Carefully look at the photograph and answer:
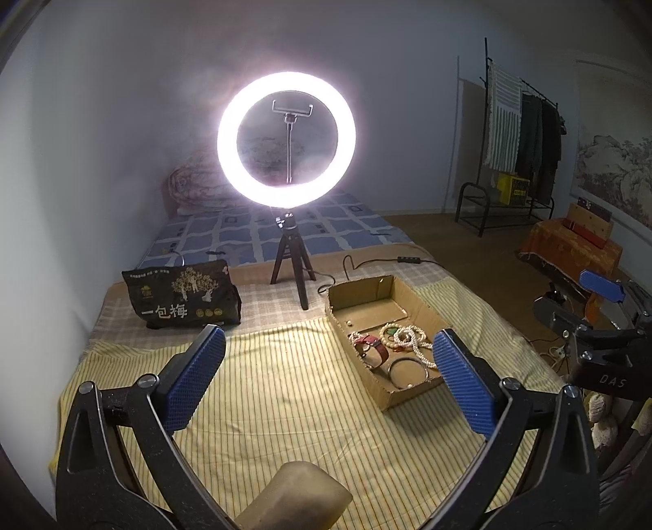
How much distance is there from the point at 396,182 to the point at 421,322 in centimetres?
174.3

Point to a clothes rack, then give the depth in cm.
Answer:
[518,135], 157.2 cm

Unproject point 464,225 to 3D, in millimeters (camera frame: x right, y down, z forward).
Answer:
(1221, -284, 1978)

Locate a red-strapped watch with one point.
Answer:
[373,347]

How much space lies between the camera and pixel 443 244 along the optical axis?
1.654m

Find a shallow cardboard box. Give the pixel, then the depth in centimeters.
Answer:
(424,310), 46.1 centimeters

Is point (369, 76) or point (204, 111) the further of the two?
point (369, 76)

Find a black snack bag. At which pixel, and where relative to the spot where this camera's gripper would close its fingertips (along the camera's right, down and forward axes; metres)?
(181, 296), offset (-0.286, 0.041, 0.306)

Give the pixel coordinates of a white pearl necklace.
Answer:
(418, 343)

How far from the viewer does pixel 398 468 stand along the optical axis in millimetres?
238

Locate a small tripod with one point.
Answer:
(287, 139)

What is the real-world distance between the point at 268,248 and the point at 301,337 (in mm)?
433

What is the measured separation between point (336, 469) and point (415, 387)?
15.9cm

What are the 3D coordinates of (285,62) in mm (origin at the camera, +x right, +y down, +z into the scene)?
(-272, -1307, 1296)

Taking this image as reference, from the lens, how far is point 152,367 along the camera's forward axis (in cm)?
35.4

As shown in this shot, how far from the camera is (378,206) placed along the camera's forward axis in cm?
205.0

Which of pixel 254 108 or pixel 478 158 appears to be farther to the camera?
pixel 478 158

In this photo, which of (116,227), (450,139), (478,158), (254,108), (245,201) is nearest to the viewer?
(254,108)

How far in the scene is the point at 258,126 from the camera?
55.07 inches

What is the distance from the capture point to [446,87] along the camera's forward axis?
64.85 inches

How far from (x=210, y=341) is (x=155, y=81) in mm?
1315

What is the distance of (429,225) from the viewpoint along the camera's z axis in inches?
77.52

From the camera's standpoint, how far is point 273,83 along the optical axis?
345 millimetres
